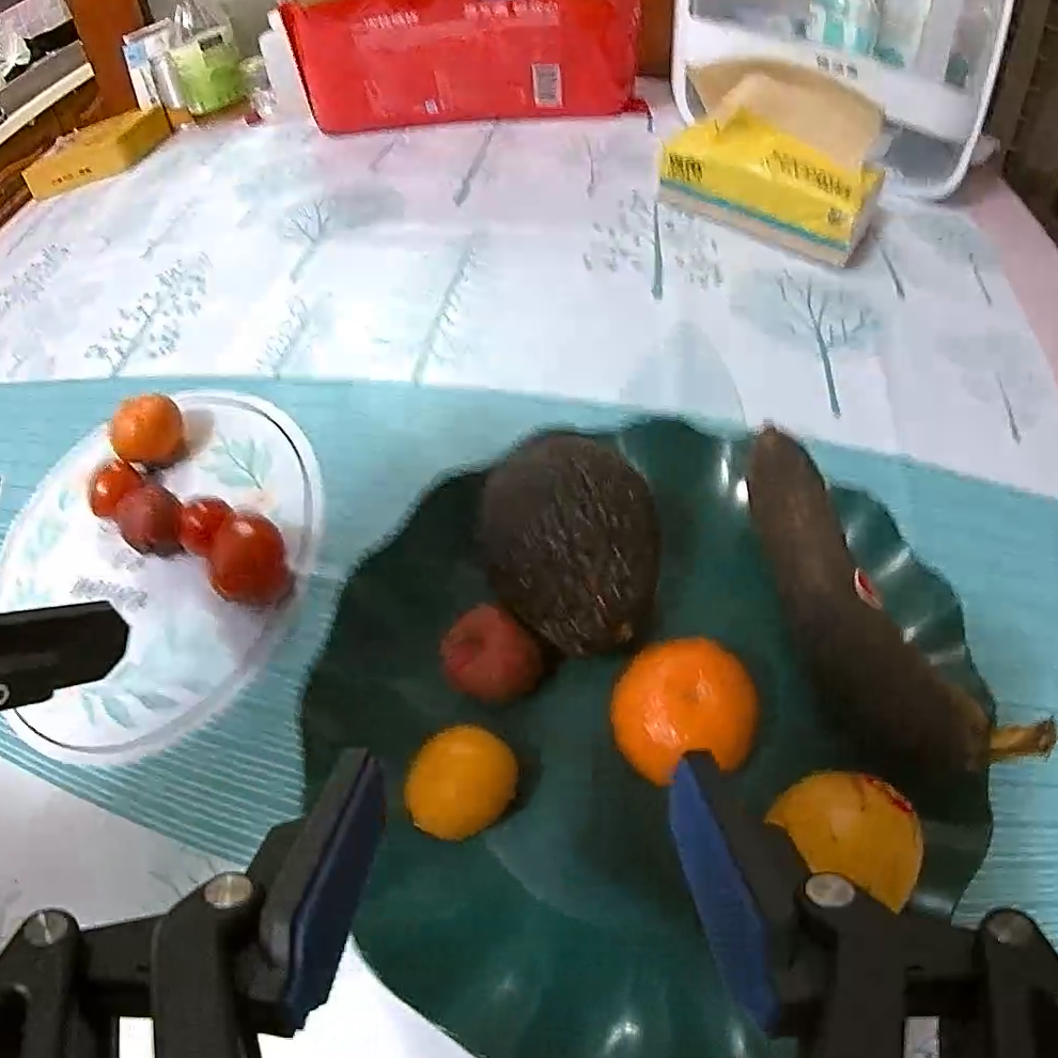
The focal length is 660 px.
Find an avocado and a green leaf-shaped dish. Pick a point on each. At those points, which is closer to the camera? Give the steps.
Avocado: at (573, 543), depth ≈ 19.3 cm
Green leaf-shaped dish: at (557, 1013), depth ≈ 16.7 cm
Comparison: 16.7 < 19.3
Closer: green leaf-shaped dish
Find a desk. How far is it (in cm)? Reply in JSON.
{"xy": [418, 286], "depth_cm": 34.4}
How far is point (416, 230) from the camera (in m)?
0.374
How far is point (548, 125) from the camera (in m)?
0.451
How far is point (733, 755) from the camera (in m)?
0.182
